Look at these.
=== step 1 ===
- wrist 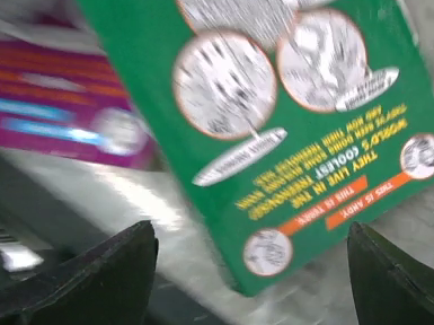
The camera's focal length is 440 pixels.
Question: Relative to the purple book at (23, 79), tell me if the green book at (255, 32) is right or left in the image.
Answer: right

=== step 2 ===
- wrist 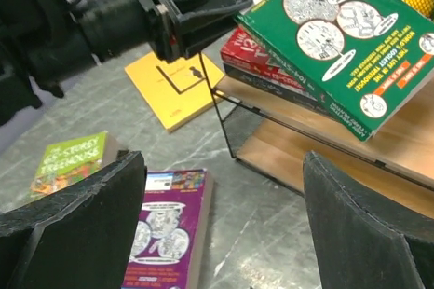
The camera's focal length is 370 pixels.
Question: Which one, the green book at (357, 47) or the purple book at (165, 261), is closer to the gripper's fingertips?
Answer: the green book

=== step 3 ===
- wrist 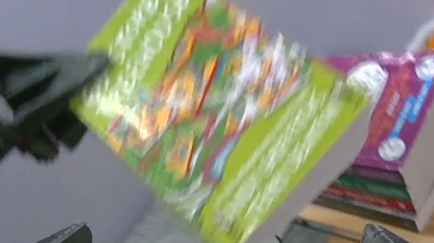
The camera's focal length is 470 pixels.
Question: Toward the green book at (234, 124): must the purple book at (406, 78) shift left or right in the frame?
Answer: left

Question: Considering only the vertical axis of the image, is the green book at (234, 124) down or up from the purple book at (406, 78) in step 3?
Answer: down

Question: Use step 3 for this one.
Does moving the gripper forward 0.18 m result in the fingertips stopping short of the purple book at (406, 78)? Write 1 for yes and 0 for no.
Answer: 1

